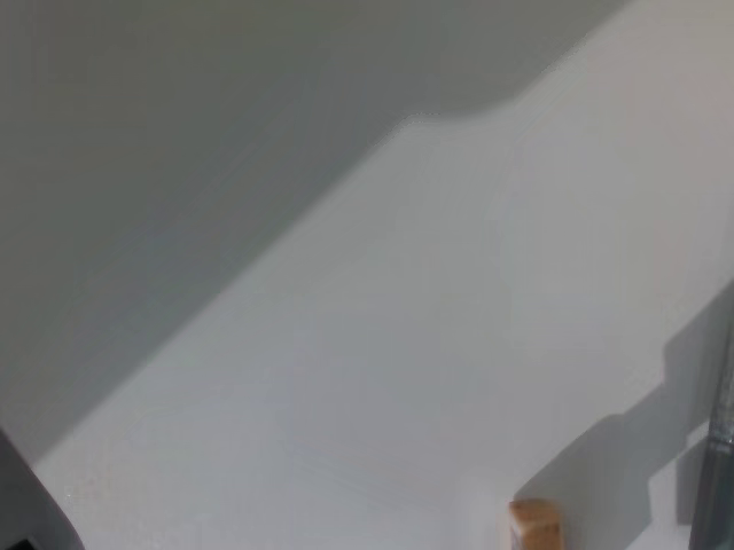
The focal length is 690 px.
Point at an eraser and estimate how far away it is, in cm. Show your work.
Location: (537, 525)
Edge pixels: (508, 524), (561, 524)
Apparent span = 561 − 508 = 53 px
Actual span ≈ 1.5 cm
Depth = focal length × actual span / apparent span = 690 × 1.5 / 53 = 19.5 cm
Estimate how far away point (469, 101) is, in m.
0.214
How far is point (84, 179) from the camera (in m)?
0.227
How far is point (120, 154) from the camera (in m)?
0.226
